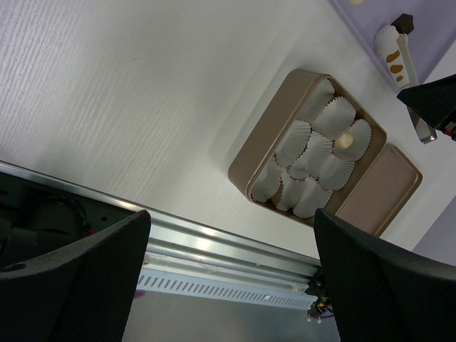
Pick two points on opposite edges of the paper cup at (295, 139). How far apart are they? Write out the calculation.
Real span ≈ 6.8 cm
Opposite edges: (279, 165), (307, 122)
Span in the image = √((307 − 279)² + (165 − 122)²) = 51 px
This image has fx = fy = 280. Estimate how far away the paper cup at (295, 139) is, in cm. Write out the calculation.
Depth = focal length × real span ÷ span in the image = 280 × 6.8 ÷ 51 = 37.3 cm
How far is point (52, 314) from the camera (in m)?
0.071
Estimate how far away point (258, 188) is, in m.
0.396
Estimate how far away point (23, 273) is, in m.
0.064
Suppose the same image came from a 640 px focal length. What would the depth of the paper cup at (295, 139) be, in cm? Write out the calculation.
Depth = focal length × real span ÷ span in the image = 640 × 6.8 ÷ 51 = 85.3 cm
